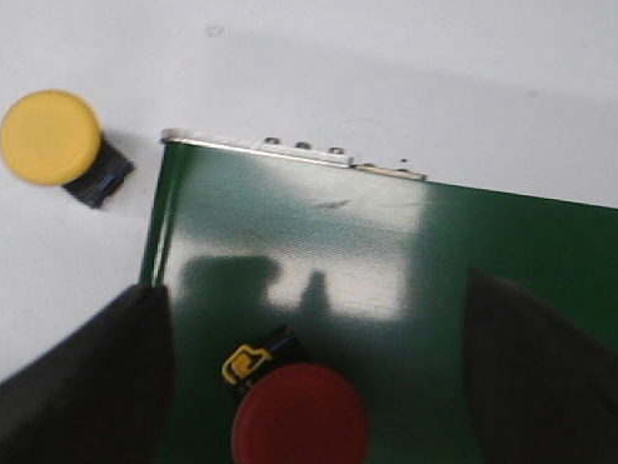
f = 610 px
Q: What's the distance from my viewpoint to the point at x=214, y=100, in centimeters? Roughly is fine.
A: Estimated at 32 centimeters.
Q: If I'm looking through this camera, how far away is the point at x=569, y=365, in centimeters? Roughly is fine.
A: I'd say 9 centimeters.
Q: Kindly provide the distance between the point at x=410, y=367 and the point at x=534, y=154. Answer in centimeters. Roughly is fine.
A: 15 centimeters or so.
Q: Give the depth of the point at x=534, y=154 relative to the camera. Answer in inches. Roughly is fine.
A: 13 inches or so.
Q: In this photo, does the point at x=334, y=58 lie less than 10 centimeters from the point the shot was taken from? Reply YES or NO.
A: NO
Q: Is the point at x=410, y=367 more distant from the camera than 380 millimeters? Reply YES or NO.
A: NO
